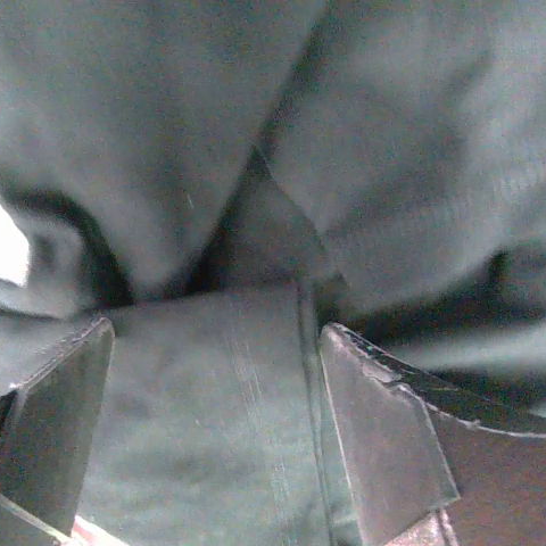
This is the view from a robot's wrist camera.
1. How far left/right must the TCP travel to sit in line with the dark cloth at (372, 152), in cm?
That's 4.7 centimetres to the right.
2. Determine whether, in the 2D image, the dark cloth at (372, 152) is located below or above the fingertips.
The dark cloth at (372, 152) appears above the fingertips in the 2D image.
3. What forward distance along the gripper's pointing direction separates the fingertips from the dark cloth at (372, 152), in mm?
Close to 33 millimetres.
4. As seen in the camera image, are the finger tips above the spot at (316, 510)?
Yes.
